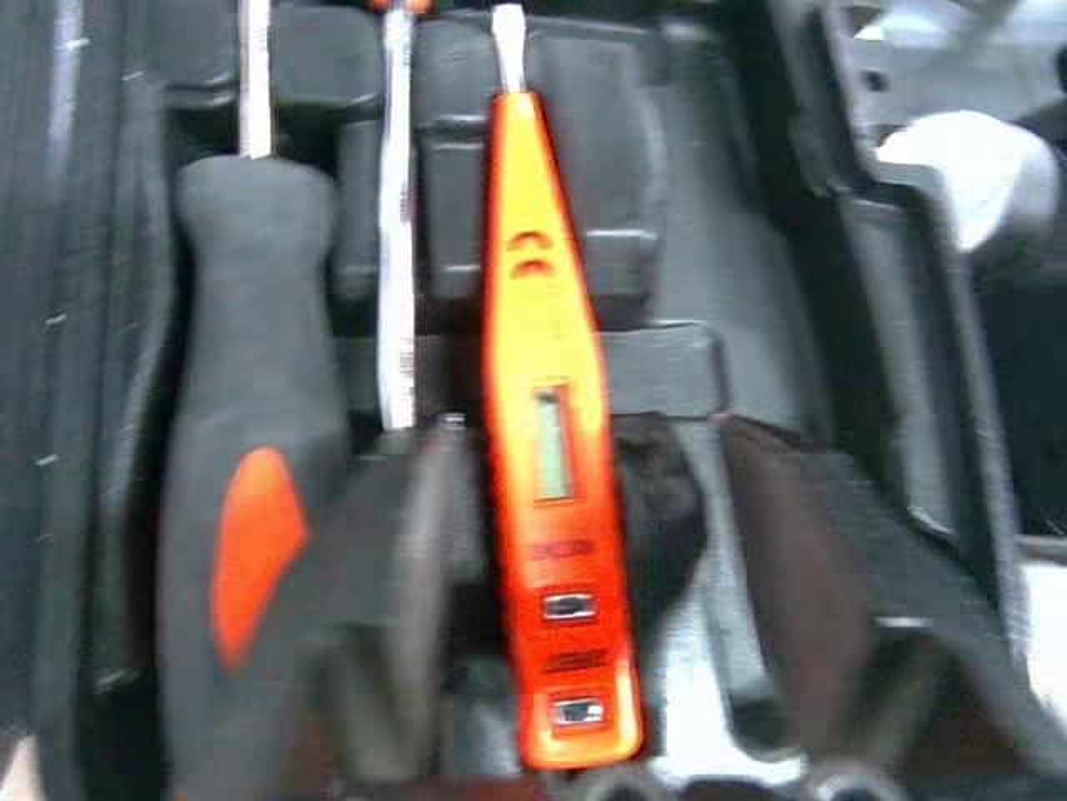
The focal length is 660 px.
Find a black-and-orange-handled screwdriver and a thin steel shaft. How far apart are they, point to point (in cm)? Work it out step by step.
Black-and-orange-handled screwdriver: at (247, 503), depth ≈ 7.7 cm
Thin steel shaft: at (395, 252), depth ≈ 10.1 cm
Difference across the image ≈ 3.7 cm
Depth difference = 10.1 − 7.7 = 2.4 cm
Distance = √(difference across the image² + depth difference²) = √(3.7² + 2.4²) = 4.4 cm
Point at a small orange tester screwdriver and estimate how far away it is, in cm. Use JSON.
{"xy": [547, 484], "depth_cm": 9.4}
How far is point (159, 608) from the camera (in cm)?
7.7
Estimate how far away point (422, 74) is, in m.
0.11
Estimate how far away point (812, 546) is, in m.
0.08
